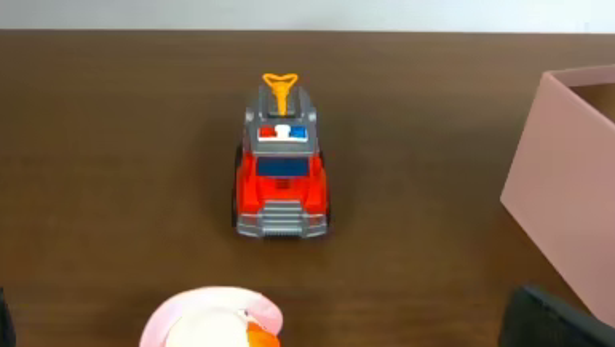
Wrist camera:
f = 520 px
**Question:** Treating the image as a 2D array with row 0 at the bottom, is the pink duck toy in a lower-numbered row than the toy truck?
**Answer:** yes

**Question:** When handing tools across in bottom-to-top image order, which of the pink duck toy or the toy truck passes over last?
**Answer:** the toy truck

